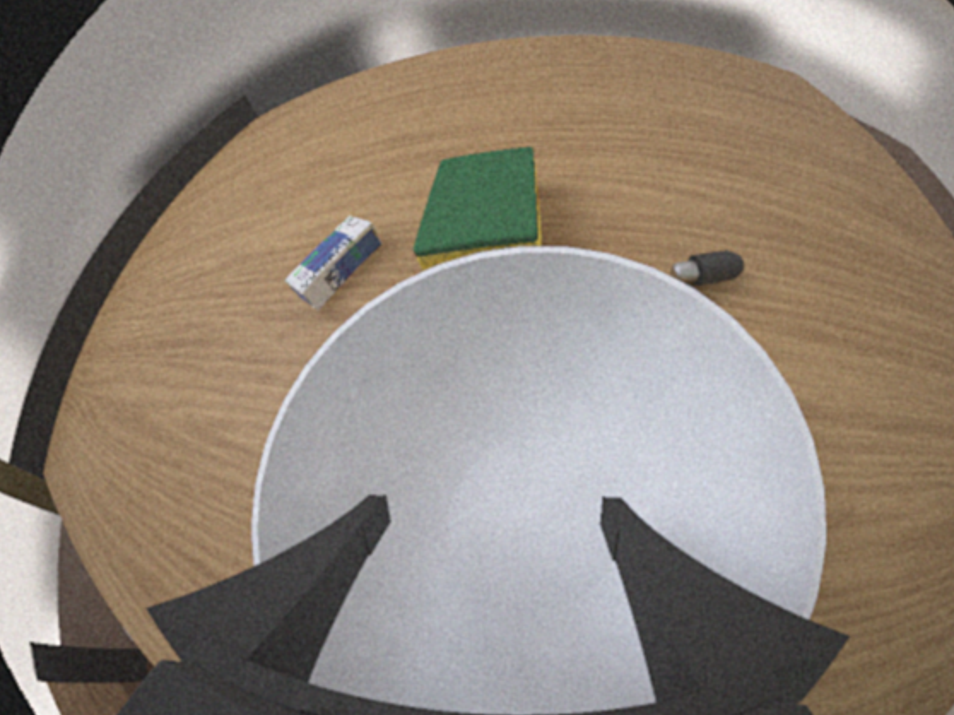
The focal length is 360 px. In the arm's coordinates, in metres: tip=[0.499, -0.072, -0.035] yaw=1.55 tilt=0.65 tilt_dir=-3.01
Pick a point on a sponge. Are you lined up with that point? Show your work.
Sponge: pixel (479, 207)
Spot straight below the gripper: (510, 521)
Gap right in the picture ≈ -0.014 m
Gap up in the picture ≈ 0.156 m
Picture right, in the arm's axes = (cos(yaw), sin(yaw)) = (cos(1.55), sin(1.55)) = (0.021, 1.000)
Picture up, in the arm's axes = (-sin(yaw), cos(yaw)) = (-1.000, 0.021)
Move = gap right × picture right + gap up × picture up = -0.014 × (0.021, 1.000) + 0.156 × (-1.000, 0.021) = (-0.156, -0.011) m
Target = tip + move = (0.499, -0.072) + (-0.156, -0.011) = (0.343, -0.083) m
Distance to move = √((-0.156)² + (-0.011)²) = 0.156 m
Lined up (within 0.02 m)? 0.156 ≥ 0.02, so no
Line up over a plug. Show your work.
Plug: pixel (708, 267)
Spot straight below the gripper: (510, 521)
Gap right in the picture ≈ 0.107 m
Gap up in the picture ≈ 0.118 m
Picture right, in the arm's axes = (cos(yaw), sin(yaw)) = (cos(1.55), sin(1.55)) = (0.021, 1.000)
Picture up, in the arm's axes = (-sin(yaw), cos(yaw)) = (-1.000, 0.021)
Move = gap right × picture right + gap up × picture up = 0.107 × (0.021, 1.000) + 0.118 × (-1.000, 0.021) = (-0.116, 0.109) m
Target = tip + move = (0.499, -0.072) + (-0.116, 0.109) = (0.383, 0.037) m
Distance to move = √((-0.116)² + 0.109²) = 0.159 m
Lined up before the move (within 0.02 m)? 0.159 ≥ 0.02, so no
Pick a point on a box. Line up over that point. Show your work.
Box: pixel (334, 260)
Spot straight below the gripper: (510, 521)
Gap right in the picture ≈ -0.115 m
Gap up in the picture ≈ 0.153 m
Picture right, in the arm's axes = (cos(yaw), sin(yaw)) = (cos(1.55), sin(1.55)) = (0.021, 1.000)
Picture up, in the arm's axes = (-sin(yaw), cos(yaw)) = (-1.000, 0.021)
Move = gap right × picture right + gap up × picture up = -0.115 × (0.021, 1.000) + 0.153 × (-1.000, 0.021) = (-0.155, -0.112) m
Target = tip + move = (0.499, -0.072) + (-0.155, -0.112) = (0.344, -0.184) m
Distance to move = √((-0.155)² + (-0.112)²) = 0.191 m
Lined up before the move (within 0.02 m)? 0.191 ≥ 0.02, so no
